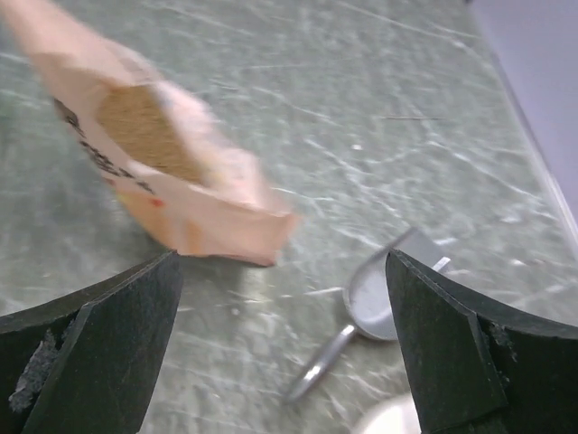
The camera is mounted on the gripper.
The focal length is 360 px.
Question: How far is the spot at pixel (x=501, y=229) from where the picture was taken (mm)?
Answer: 467 mm.

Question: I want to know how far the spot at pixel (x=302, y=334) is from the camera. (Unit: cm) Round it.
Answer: 37 cm.

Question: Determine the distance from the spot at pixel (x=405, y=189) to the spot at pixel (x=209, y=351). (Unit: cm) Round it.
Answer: 30 cm.

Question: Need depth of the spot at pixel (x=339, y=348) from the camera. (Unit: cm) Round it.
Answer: 35 cm.

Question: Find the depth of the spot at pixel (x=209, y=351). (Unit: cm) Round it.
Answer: 35 cm.

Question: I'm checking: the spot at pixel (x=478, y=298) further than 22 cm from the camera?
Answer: No.

